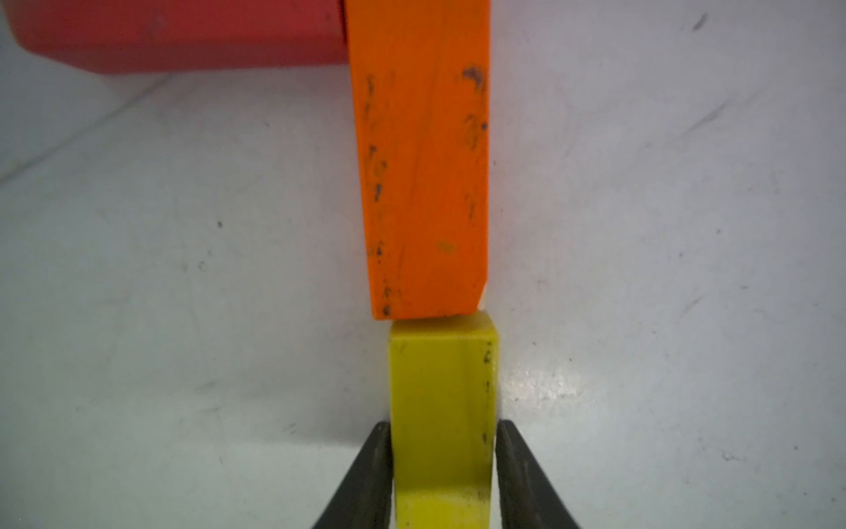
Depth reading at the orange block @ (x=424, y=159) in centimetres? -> The orange block @ (x=424, y=159) sits 5.9 cm from the camera.
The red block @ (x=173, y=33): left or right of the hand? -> For alignment with the red block @ (x=173, y=33), the direction of travel is left.
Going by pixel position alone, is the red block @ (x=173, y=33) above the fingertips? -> Yes.
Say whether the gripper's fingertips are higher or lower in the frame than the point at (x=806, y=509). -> The gripper's fingertips are higher in the frame.
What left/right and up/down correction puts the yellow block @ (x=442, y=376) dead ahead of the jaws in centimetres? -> Getting the TCP in line with the yellow block @ (x=442, y=376) takes 0.1 cm to the right and 3.2 cm up.
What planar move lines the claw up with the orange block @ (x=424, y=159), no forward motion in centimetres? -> The planar move that aligns the end effector with the orange block @ (x=424, y=159) is 0.3 cm to the left and 7.9 cm up.
